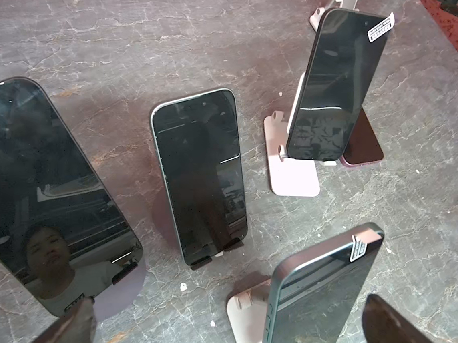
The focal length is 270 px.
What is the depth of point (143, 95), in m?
0.361
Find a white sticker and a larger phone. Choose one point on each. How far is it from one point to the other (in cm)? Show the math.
White sticker: pixel (388, 22), depth ≈ 25.1 cm
Larger phone: pixel (193, 122), depth ≈ 20.6 cm
Offset across the image ≈ 19.9 cm
Depth offset = 25.1 - 20.6 = 4.5 cm
Distance = √(offset across the image² + depth offset²) = √(19.9² + 4.5²) = 20.4 cm
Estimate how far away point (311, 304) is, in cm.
15.9
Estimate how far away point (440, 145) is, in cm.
44.2
